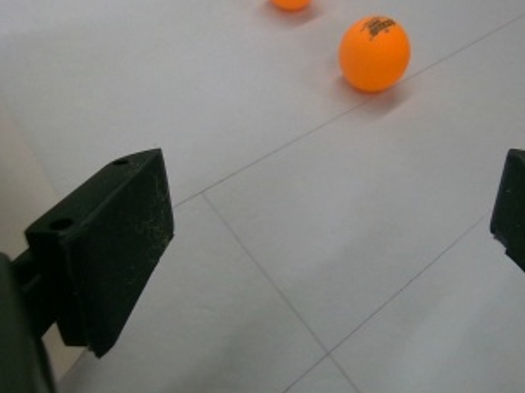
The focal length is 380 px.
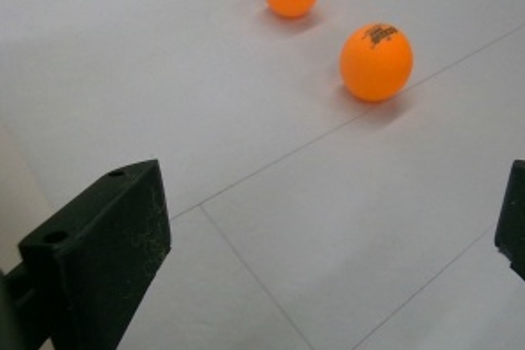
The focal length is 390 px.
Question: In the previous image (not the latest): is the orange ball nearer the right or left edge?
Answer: Right.

